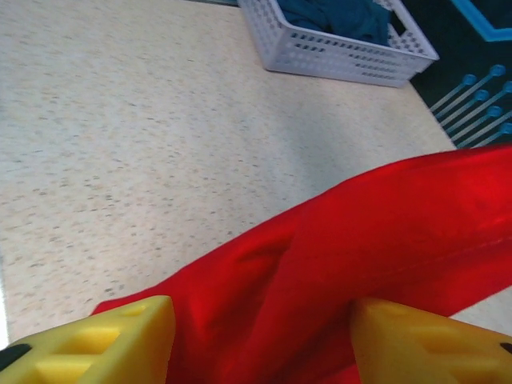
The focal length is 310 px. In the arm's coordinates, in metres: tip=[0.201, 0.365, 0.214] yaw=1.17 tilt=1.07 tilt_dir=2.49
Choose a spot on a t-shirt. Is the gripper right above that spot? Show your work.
T-shirt: pixel (384, 232)
Where the gripper would land: (160, 359)
Error right in the picture ≈ 0.023 m
Error up in the picture ≈ 0.016 m
Picture right, in the arm's axes = (cos(yaw), sin(yaw)) = (cos(1.17), sin(1.17)) = (0.390, 0.921)
Picture up, in the arm's axes = (-sin(yaw), cos(yaw)) = (-0.921, 0.390)
Move = error right × picture right + error up × picture up = 0.023 × (0.390, 0.921) + 0.016 × (-0.921, 0.390) = (-0.006, 0.027) m
New position = tip + move = (0.201, 0.365) + (-0.006, 0.027) = (0.195, 0.392) m
Length of the move = √((-0.006)² + 0.027²) = 0.028 m
Lined up (within 0.02 m)? 0.028 ≥ 0.02, so no
